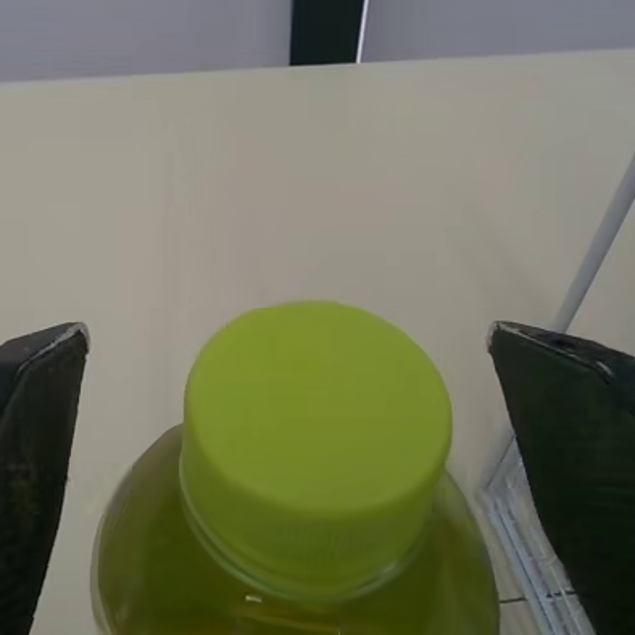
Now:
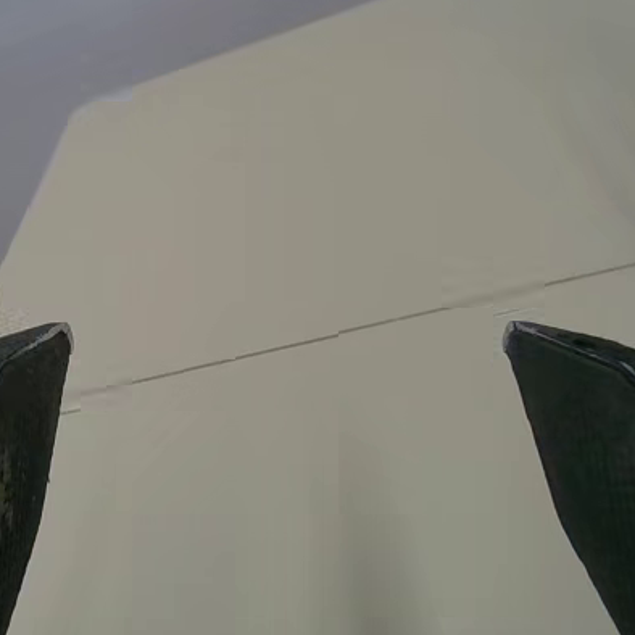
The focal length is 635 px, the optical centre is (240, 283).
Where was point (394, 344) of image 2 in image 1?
out of view
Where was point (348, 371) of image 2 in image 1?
out of view
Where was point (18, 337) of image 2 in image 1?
on the gripper
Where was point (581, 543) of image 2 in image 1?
on the gripper
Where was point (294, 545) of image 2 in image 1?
out of view
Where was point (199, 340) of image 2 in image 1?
out of view
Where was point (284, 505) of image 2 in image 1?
out of view
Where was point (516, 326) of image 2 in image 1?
on the gripper
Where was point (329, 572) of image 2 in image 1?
out of view
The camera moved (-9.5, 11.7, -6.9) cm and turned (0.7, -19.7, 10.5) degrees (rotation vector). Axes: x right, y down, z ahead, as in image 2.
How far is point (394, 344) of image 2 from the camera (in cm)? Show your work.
Match in image 1: out of view, so can't triangulate
Depth: about 26.5 cm
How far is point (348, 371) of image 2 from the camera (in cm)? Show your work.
Match in image 1: out of view, so can't triangulate
Depth: about 26.3 cm
